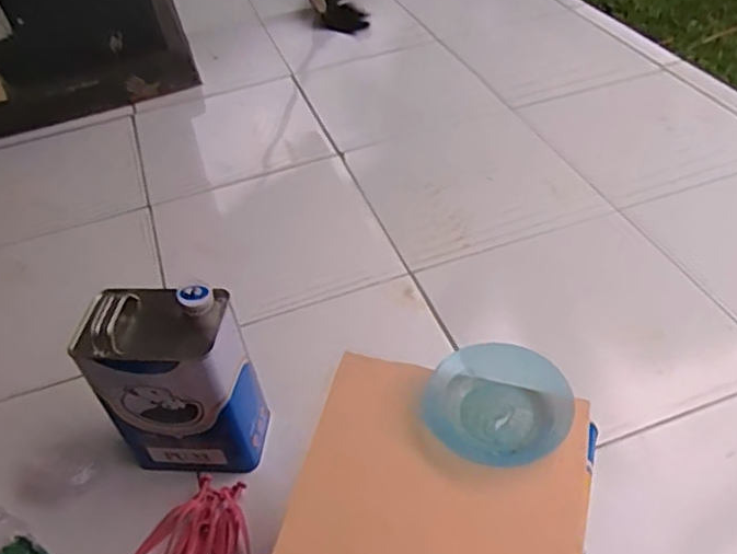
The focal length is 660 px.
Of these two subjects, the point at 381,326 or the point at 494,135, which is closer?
the point at 381,326

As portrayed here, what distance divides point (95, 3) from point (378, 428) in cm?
123.8

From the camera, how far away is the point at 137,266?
124.2cm

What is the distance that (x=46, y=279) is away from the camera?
1.185 m

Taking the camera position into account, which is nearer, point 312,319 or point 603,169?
point 312,319

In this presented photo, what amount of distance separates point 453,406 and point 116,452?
475 millimetres

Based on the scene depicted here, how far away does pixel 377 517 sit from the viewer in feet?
1.757

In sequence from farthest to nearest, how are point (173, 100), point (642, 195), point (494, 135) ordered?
1. point (173, 100)
2. point (494, 135)
3. point (642, 195)

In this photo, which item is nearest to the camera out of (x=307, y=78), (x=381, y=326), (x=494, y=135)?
(x=381, y=326)

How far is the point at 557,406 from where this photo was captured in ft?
1.907

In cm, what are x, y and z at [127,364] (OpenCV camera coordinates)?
(-26.3, 9.5, 72.0)

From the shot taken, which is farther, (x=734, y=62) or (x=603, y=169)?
(x=734, y=62)

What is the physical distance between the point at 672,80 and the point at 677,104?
0.100 meters

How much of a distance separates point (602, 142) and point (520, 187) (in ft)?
0.695

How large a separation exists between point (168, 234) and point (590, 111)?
87.9 centimetres

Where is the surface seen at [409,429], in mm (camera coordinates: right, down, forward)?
(36, 134, 579)

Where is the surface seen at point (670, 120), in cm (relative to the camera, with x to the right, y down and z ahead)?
(58.8, -30.4, 128.6)

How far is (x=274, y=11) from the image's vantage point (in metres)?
1.743

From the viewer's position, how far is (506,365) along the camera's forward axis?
619 mm

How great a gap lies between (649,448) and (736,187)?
0.593m

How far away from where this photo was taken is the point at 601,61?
153.4 centimetres

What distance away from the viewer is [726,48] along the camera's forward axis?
1.872 metres

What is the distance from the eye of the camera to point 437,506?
0.535 m
